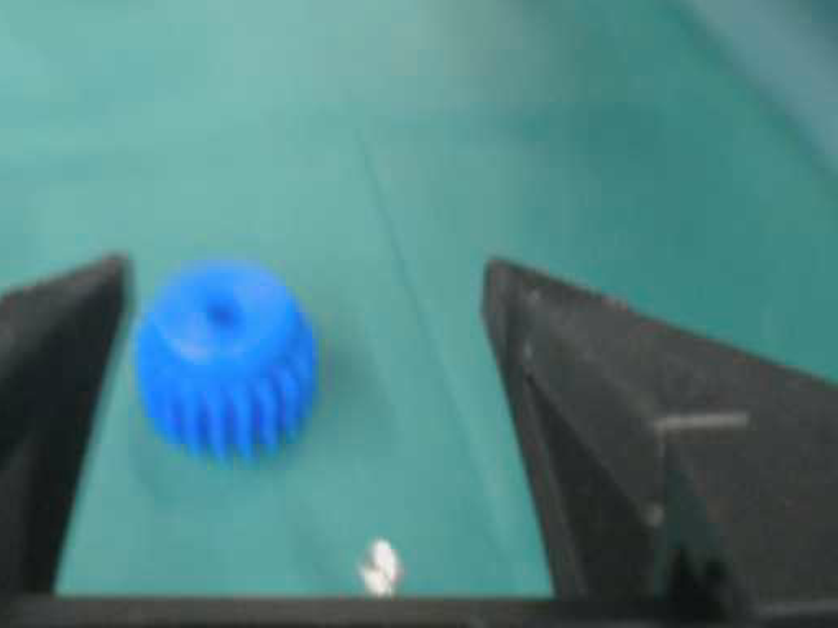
Query: Compare the depth of the gear seen at <225, 359> and the shaft seen at <382, 563>. Which is farther?
Result: The gear.
Query: Is the breadth of the gear seen at <225, 359> smaller than 10 cm?
Result: Yes.
